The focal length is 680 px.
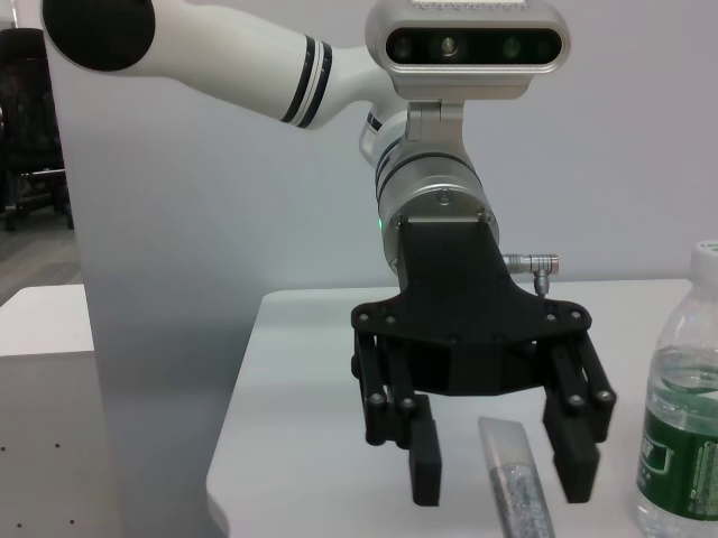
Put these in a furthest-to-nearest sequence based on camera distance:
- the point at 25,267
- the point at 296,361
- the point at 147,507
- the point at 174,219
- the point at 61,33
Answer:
the point at 25,267 > the point at 147,507 > the point at 174,219 > the point at 296,361 > the point at 61,33

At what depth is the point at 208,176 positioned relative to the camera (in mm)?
787

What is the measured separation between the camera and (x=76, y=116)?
75.4cm

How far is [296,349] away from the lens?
66.7cm

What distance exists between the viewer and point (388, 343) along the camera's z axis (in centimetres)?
27.0

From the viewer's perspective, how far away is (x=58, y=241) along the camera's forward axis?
3.861m

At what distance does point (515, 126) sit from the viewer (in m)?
0.801

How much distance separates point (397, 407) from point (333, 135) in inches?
22.76

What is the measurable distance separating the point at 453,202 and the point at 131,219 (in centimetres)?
54.5

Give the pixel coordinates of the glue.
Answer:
(514, 489)

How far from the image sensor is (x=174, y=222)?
31.50 inches

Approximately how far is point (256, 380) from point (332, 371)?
69 mm

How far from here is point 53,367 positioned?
47.01 inches

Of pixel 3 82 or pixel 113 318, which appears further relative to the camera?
pixel 3 82

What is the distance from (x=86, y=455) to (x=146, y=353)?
0.526 m

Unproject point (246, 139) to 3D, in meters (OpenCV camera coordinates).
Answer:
(-0.137, -0.150, 0.778)

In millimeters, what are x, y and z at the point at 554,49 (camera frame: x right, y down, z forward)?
(86, -101, 313)

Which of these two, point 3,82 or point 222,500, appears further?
point 3,82
